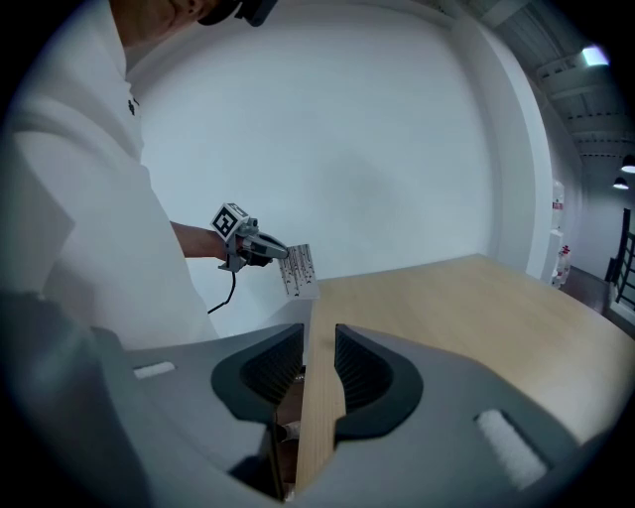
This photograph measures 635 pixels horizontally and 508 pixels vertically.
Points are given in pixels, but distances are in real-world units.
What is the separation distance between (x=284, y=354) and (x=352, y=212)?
58.8 centimetres

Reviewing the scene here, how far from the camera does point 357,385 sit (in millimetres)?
71

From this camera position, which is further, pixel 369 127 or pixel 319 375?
pixel 369 127

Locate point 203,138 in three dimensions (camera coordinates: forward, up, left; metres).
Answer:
(0.520, 0.555, 0.558)

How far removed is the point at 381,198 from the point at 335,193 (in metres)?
0.194

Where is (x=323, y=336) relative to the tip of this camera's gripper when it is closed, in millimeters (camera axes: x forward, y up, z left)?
(252, -167, -22)

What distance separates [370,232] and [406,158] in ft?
1.212

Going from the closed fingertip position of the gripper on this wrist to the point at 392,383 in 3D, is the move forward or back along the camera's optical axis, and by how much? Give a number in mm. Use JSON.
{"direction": "back", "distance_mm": 64}

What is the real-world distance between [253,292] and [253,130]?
748 mm

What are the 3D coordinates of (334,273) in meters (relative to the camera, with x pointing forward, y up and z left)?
(0.663, -0.096, -0.074)

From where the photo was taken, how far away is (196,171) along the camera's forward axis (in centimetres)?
56.2

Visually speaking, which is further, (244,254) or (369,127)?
(369,127)

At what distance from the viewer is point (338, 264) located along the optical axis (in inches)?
25.68

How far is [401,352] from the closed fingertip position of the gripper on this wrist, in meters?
0.066

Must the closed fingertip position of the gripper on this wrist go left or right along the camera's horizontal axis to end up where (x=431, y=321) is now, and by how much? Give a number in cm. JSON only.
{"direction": "right", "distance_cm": 31.0}

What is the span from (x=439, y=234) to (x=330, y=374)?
0.740 metres

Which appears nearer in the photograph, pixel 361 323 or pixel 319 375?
pixel 319 375

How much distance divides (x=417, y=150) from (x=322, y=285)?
732 mm

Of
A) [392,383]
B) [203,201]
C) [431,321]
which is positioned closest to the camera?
[392,383]

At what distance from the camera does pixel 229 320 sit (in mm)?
738

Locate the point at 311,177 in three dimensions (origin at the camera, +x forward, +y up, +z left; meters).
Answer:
(0.569, 0.303, 0.029)

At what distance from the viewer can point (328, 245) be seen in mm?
634

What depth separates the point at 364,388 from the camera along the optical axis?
65mm

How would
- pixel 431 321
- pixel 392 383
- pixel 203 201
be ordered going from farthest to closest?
pixel 203 201 → pixel 431 321 → pixel 392 383

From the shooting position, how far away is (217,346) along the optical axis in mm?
63

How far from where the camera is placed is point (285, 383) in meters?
0.081

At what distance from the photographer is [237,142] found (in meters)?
0.532
